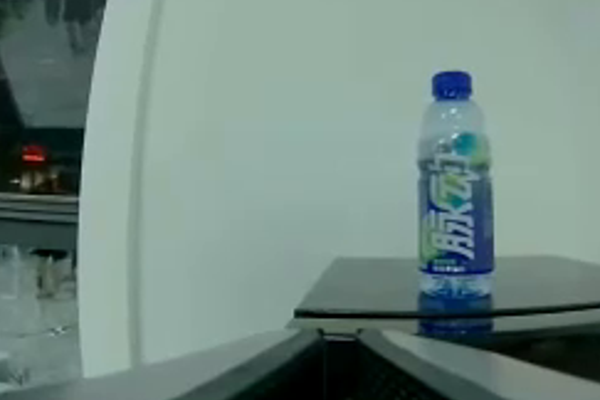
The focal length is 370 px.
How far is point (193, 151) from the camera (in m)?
0.621
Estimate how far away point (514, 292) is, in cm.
30.0
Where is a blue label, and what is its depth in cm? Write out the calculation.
Location: (455, 181)
Endpoints: (456, 137), (456, 272)
Size in the image = 272 - 137 = 135 px
True size ~ 11.9 cm
Distance = focal length * true size / size in the image = 370 * 11.9 / 135 = 32.6 cm
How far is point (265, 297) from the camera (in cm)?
60.0
